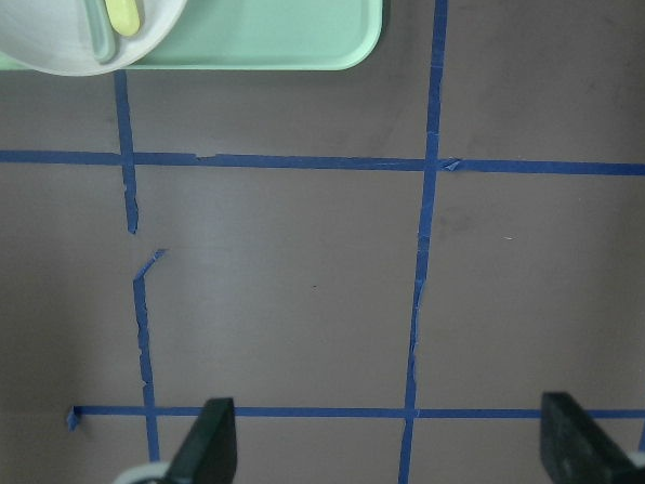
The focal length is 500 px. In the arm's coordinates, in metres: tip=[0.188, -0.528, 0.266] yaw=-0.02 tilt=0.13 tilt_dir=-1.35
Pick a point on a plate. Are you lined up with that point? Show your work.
Plate: at (43, 24)
Spot straight below the gripper: (354, 223)
Offset right in the picture ≈ -0.226 m
Offset up in the picture ≈ 0.161 m
Picture right, in the arm's axes = (cos(yaw), sin(yaw)) = (cos(-0.02), sin(-0.02)) = (1.000, -0.020)
Picture up, in the arm's axes = (-sin(yaw), cos(yaw)) = (0.020, 1.000)
Move = offset right × picture right + offset up × picture up = -0.226 × (1.000, -0.020) + 0.161 × (0.020, 1.000) = (-0.223, 0.166) m
Goal = tip + move = (0.188, -0.528) + (-0.223, 0.166) = (-0.035, -0.362) m
Distance to move = √((-0.223)² + 0.166²) = 0.278 m
Lined up (within 0.02 m)? 0.278 ≥ 0.02, so no
